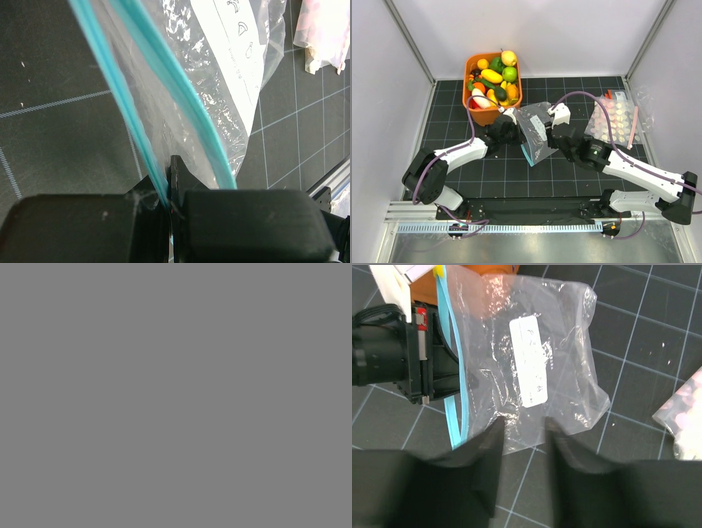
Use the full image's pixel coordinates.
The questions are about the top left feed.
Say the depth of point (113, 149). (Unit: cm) 21.2cm
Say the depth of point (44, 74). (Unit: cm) 17.4cm
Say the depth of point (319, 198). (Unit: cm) 46.0cm
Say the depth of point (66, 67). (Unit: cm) 18.3cm
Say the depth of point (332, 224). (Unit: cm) 38.8cm
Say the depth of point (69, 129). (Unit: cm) 18.9cm
